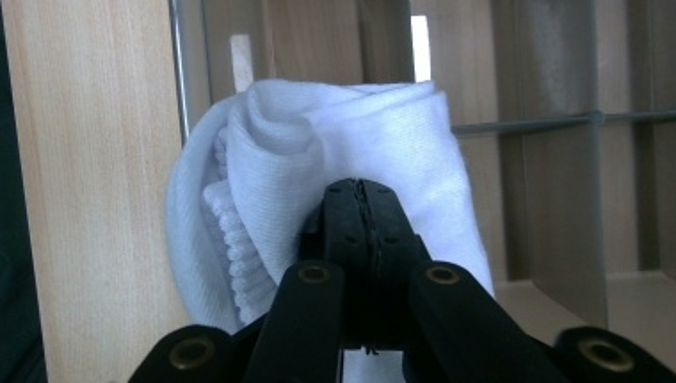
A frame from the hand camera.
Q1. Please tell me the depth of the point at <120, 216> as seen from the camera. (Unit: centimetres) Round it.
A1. Around 19 centimetres.

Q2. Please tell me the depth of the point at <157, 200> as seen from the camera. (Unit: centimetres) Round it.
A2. Around 19 centimetres.

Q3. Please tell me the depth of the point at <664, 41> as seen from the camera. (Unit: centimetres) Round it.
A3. Around 17 centimetres.

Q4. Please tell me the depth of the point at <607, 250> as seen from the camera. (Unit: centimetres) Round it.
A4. Around 18 centimetres.

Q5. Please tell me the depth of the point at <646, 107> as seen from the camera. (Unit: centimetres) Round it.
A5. Around 18 centimetres.

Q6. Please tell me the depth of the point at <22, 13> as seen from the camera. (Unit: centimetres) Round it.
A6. Around 18 centimetres.

